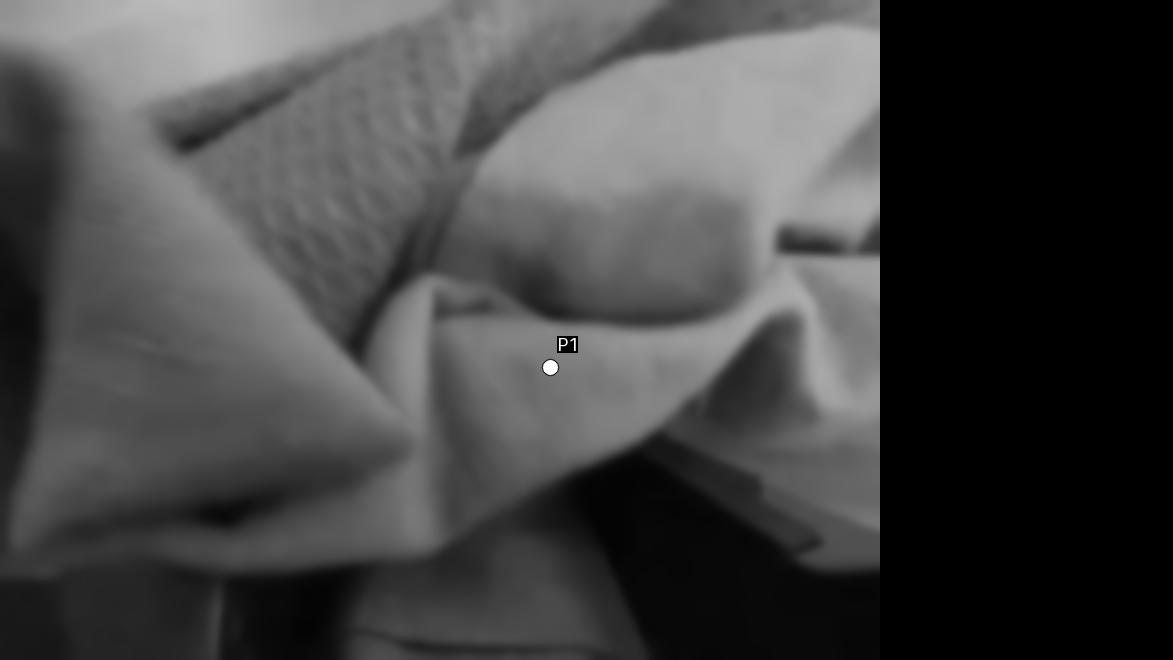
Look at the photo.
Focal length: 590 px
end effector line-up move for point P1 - Right: 0cm; up: 3cm
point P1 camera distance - 6cm
